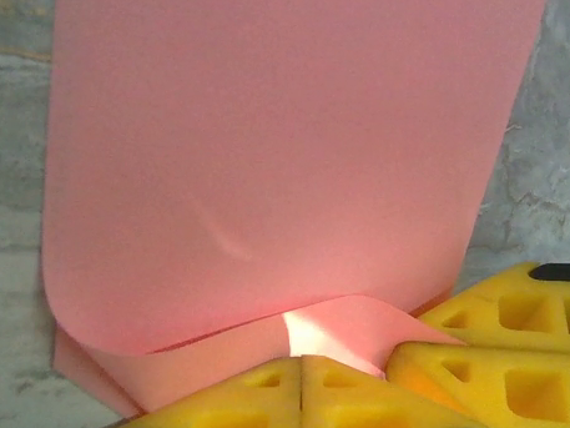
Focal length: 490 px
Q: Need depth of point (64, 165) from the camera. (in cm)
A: roughly 5.6 cm
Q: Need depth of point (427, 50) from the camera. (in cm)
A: roughly 9.8 cm
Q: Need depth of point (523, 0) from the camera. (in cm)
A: roughly 12.0 cm
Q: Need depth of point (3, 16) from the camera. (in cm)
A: roughly 4.8 cm
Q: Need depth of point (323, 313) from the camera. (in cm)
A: roughly 9.5 cm
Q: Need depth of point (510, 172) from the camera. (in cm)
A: roughly 14.1 cm
